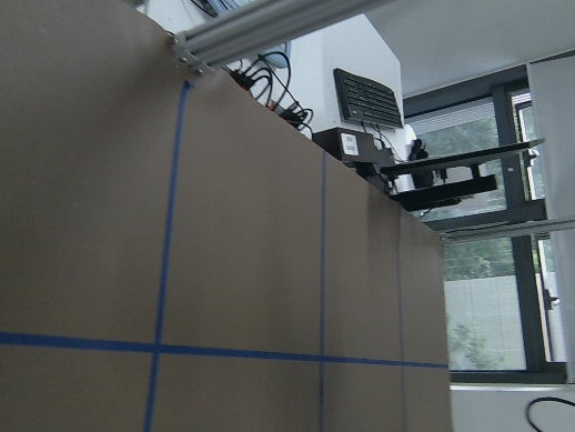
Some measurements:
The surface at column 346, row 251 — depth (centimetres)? 102.9
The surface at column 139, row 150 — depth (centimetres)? 58.8
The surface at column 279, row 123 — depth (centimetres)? 84.8
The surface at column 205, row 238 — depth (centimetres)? 67.7
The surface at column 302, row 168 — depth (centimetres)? 90.5
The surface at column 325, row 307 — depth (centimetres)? 92.2
